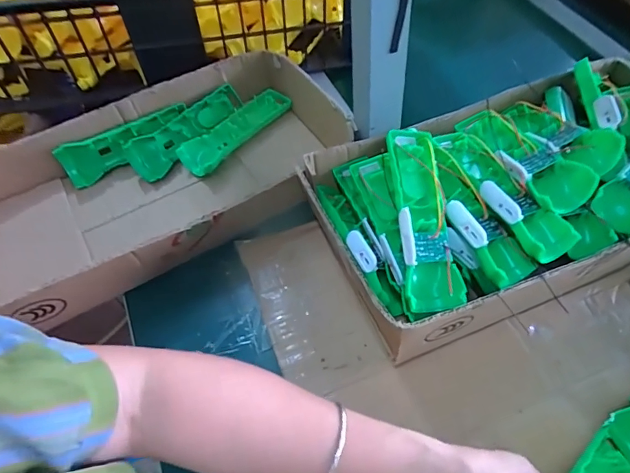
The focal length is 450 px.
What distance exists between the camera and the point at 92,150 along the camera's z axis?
57.4 centimetres

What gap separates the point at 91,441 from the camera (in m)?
0.254

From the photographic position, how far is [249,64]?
60.7cm

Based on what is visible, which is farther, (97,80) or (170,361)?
(97,80)

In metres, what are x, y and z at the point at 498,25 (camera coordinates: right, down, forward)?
(0.466, -0.530, 1.131)

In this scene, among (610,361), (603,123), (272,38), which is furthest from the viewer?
(272,38)

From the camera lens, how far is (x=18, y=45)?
58.2 cm

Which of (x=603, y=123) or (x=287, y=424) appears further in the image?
(x=603, y=123)

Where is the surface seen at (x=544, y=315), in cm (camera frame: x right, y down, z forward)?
(23.4, 8.0, 43.1)

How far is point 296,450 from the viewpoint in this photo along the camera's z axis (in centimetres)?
27.9

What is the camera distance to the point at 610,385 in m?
0.377

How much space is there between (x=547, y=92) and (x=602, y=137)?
0.152 m

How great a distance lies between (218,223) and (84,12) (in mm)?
311

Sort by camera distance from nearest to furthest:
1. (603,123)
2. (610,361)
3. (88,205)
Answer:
(610,361), (603,123), (88,205)

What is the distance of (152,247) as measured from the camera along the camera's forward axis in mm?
447

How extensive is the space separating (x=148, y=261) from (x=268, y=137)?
24.0cm

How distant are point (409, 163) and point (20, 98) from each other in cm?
54.7

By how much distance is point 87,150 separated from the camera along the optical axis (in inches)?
22.51

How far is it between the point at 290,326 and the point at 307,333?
0.019m

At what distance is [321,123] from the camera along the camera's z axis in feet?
2.204

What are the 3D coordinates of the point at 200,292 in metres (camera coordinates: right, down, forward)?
(-0.123, 0.062, 0.492)

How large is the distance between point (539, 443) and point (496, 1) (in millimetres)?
990

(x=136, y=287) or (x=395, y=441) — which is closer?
(x=395, y=441)
